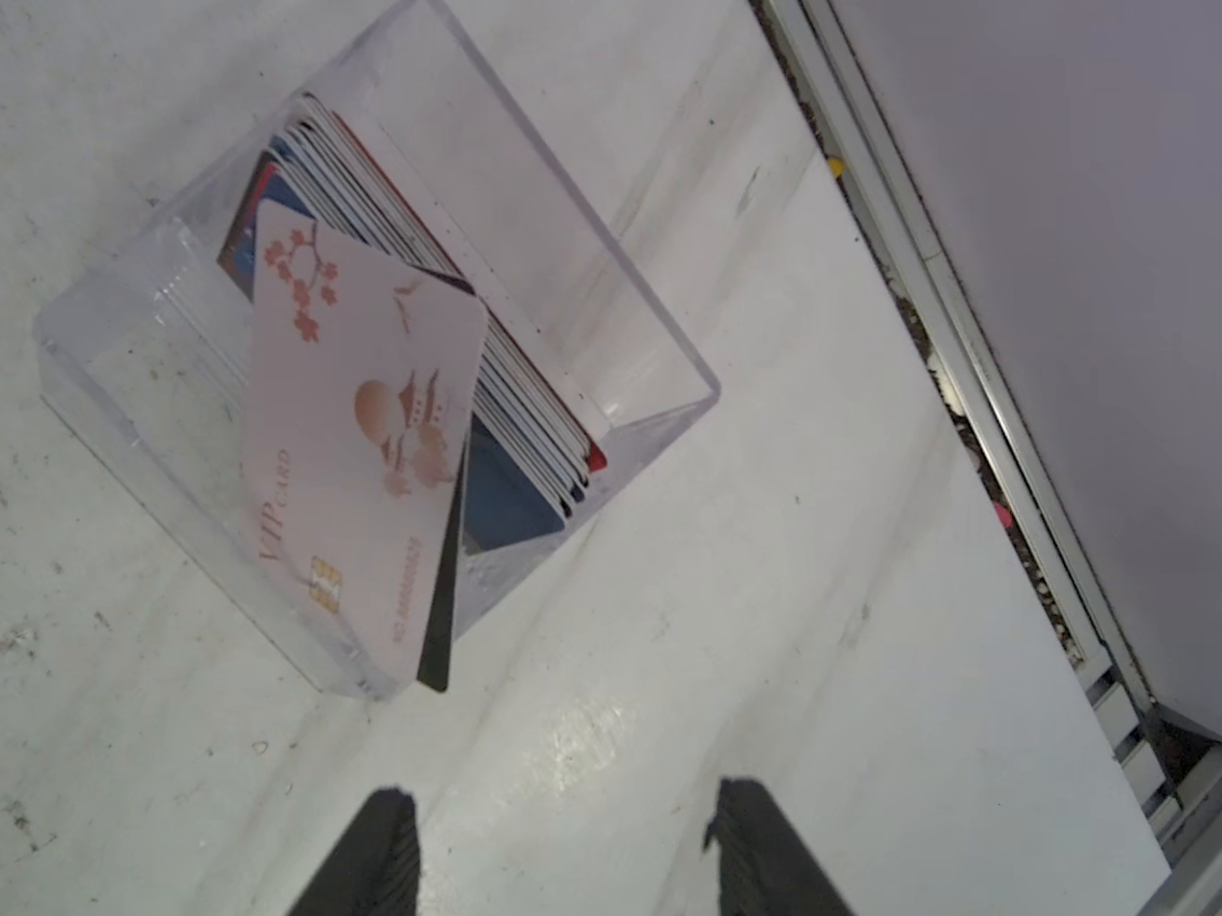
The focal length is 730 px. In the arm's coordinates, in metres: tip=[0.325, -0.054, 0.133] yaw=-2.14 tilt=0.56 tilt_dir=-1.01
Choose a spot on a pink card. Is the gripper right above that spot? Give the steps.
Pink card: at (369, 336)
Spot straight below the gripper: (457, 615)
Offset right in the picture ≈ -0.026 m
Offset up in the picture ≈ 0.065 m
Picture right, in the arm's axes = (cos(yaw), sin(yaw)) = (cos(-2.14), sin(-2.14)) = (-0.539, -0.842)
Picture up, in the arm's axes = (-sin(yaw), cos(yaw)) = (0.842, -0.539)
Move = offset right · picture right + offset up · picture up = -0.026 · (-0.539, -0.842) + 0.065 · (0.842, -0.539) = (0.069, -0.013) m
Target = tip + move = (0.325, -0.054) + (0.069, -0.013) = (0.394, -0.067) m
Distance to move = √(0.069² + (-0.013)²) = 0.070 m
Lined up (within 0.02 m)? 0.070 ≥ 0.02, so no
